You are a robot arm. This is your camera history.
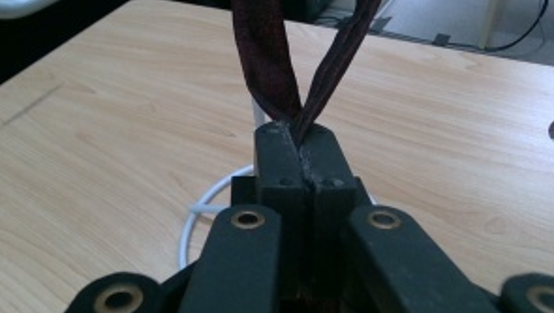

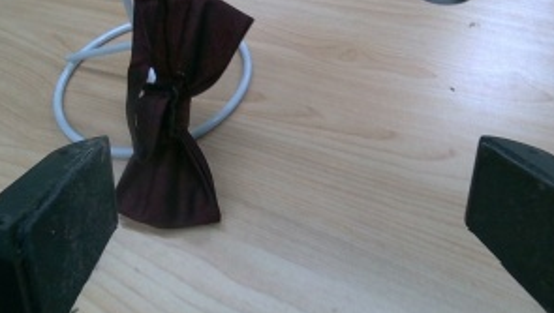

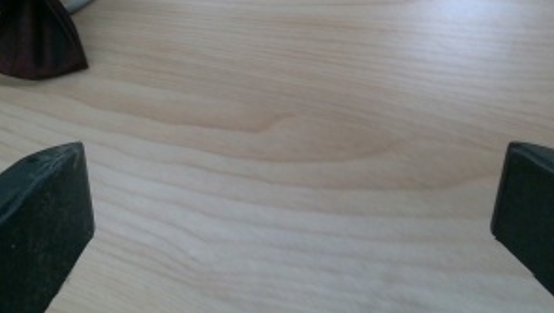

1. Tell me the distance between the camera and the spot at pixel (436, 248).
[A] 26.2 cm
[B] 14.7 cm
B
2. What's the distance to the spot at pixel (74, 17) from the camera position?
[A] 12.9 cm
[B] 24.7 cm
B
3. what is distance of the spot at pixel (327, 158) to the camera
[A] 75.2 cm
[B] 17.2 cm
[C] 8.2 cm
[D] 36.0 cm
B
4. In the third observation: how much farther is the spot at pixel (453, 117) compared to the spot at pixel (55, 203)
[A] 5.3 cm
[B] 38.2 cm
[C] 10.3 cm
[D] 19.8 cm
C
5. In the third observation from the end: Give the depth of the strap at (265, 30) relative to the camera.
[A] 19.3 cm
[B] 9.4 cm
B
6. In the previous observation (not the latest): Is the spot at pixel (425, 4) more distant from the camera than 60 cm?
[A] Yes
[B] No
B
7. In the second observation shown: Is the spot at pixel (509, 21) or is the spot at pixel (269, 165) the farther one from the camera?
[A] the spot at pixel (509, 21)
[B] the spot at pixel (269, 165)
A
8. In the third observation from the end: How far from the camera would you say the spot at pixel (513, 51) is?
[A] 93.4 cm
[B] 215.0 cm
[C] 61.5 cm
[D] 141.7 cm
D
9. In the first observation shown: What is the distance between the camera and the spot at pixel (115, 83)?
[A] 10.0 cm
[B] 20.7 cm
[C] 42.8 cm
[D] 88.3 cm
C
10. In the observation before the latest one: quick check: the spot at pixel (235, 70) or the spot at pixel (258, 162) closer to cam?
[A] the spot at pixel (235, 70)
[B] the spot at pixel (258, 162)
B
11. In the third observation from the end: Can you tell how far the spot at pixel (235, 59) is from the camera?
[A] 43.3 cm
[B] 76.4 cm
A
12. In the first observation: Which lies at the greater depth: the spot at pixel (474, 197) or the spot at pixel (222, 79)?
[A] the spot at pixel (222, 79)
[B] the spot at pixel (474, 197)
A
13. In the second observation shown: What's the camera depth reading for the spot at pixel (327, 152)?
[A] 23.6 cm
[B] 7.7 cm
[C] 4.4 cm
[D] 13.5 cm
A
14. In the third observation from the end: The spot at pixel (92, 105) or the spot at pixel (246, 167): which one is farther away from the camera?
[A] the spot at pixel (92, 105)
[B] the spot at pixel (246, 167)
A
